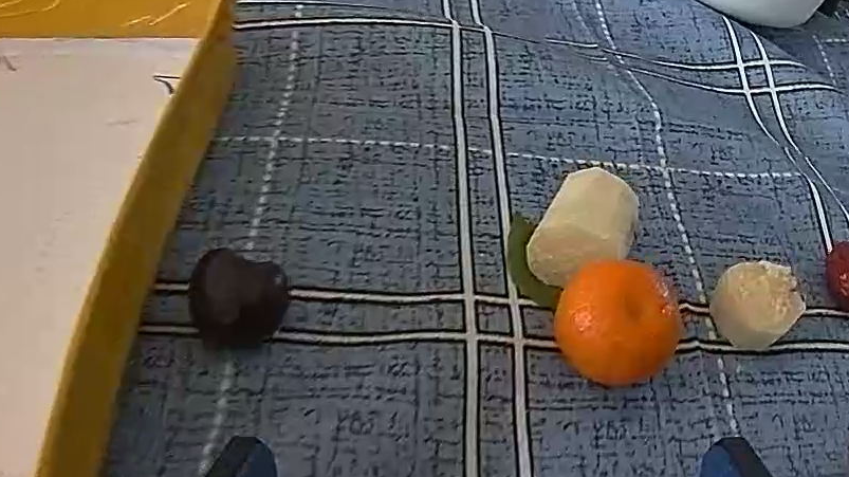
Operator: Edge to edge, how wide is the orange at pixel (x=619, y=317) (centimeters)? No need to be exact.
Robot: 4 centimeters
Operator: Guess how far the orange at pixel (x=619, y=317) is from the lens. [centimeters] No need to be exact.
Robot: 18 centimeters
Operator: How far away from the viewer does the tray sit (centimeters)? No need to be exact.
Robot: 23 centimeters
